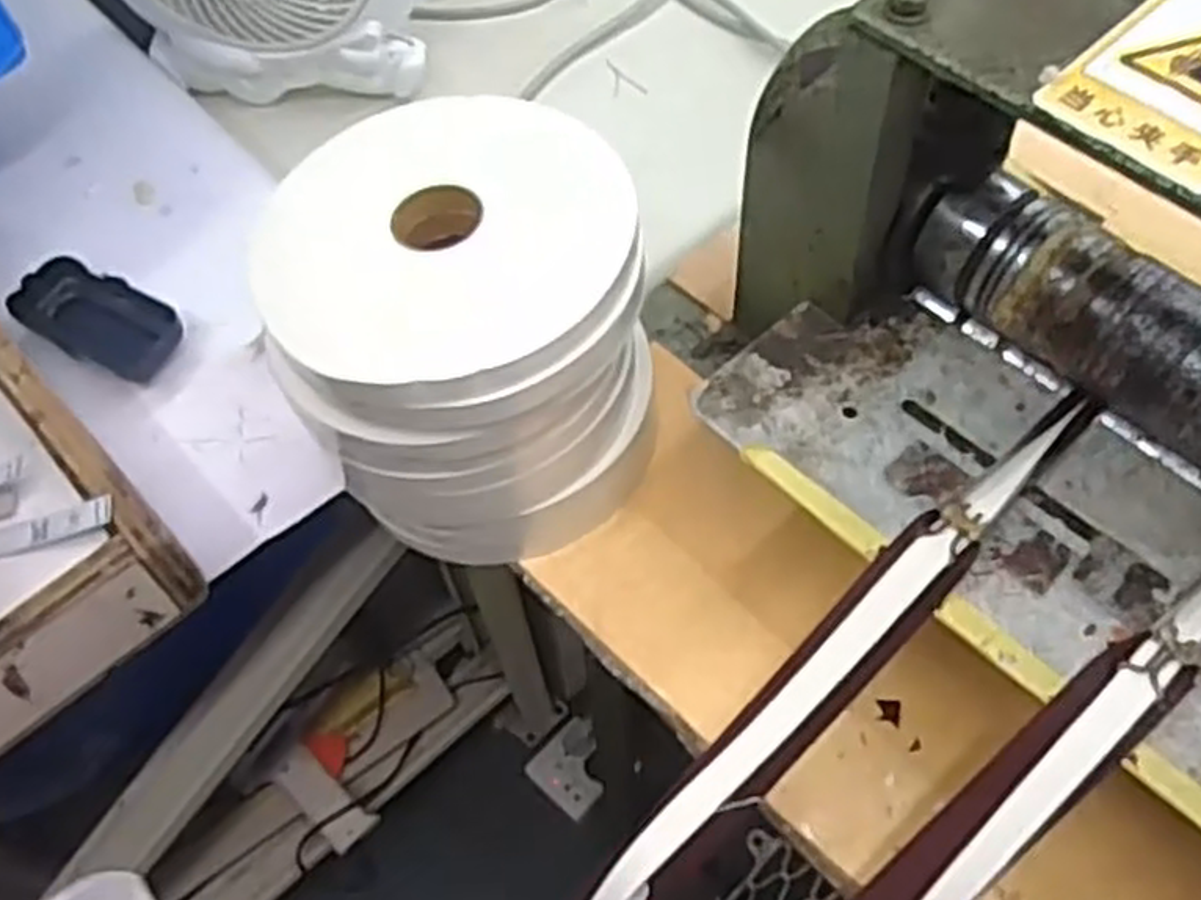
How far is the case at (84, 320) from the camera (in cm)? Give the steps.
Opposite edges: (22, 278), (171, 360)
Real size ≈ 10.1 cm
Apparent size = √((171 − 22)² + (360 − 278)²) = 170 px
Focal length ≈ 1100 px
Distance from the camera = focal length × real size / apparent size = 1100 × 10.1 / 170 = 65.4 cm
